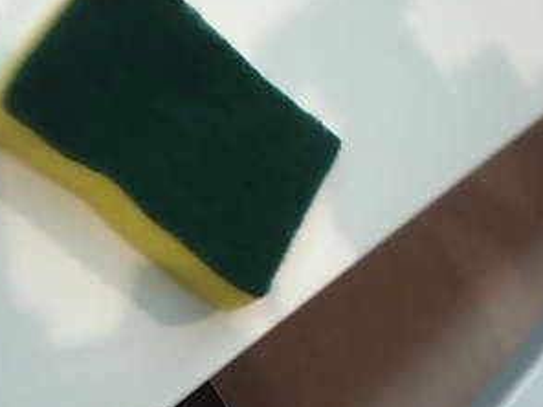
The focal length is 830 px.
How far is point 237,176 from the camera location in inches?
10.59

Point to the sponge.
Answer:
(167, 116)

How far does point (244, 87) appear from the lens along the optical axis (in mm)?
278

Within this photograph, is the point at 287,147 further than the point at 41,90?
Yes

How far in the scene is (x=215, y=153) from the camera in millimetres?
266

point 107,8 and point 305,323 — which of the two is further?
point 305,323

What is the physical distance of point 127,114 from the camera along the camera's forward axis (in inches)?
9.88

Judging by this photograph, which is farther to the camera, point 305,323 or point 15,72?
point 305,323

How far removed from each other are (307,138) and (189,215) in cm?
5.6

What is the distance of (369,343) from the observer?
4.162 feet

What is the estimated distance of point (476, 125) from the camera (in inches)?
15.09

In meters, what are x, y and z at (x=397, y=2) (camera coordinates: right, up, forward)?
(0.056, 0.089, 0.369)

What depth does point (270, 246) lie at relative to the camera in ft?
0.887

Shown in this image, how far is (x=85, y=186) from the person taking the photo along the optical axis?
254mm

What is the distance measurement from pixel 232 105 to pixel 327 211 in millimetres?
71

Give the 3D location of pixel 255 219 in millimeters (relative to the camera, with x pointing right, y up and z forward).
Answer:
(-5, -5, 270)

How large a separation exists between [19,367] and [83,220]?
49 millimetres

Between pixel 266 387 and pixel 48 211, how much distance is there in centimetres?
92.7
